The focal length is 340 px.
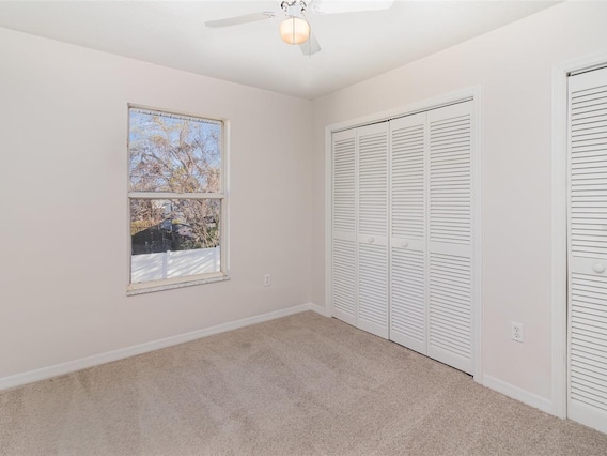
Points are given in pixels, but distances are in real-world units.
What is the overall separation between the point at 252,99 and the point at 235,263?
1.69 metres

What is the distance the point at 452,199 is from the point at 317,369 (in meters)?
1.66

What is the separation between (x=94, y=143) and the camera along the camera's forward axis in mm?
2587

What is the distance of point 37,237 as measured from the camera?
2387 mm

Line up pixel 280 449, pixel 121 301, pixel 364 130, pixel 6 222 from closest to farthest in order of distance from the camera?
pixel 280 449, pixel 6 222, pixel 121 301, pixel 364 130

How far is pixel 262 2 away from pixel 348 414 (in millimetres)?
2476

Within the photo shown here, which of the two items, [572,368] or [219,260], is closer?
[572,368]

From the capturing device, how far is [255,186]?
3.50 metres

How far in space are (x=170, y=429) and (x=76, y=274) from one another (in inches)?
55.9

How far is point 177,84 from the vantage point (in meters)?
2.96

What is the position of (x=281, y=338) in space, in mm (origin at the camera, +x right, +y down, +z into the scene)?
(-208, 1039, 3153)

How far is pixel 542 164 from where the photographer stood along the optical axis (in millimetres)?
2065

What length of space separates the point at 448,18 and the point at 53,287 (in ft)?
10.8

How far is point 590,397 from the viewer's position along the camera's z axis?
1921mm

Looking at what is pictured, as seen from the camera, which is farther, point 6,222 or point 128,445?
point 6,222

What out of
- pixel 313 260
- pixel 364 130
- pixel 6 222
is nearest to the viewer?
pixel 6 222

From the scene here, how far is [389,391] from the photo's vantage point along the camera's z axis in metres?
2.27

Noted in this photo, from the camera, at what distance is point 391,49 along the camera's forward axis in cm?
256

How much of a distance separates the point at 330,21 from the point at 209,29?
81 centimetres

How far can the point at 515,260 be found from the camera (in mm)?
2209

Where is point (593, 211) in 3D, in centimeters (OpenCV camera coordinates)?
(161, -9, 189)

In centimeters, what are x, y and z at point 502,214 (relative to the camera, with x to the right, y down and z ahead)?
(133, -9, 227)

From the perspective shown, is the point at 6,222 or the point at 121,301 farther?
the point at 121,301
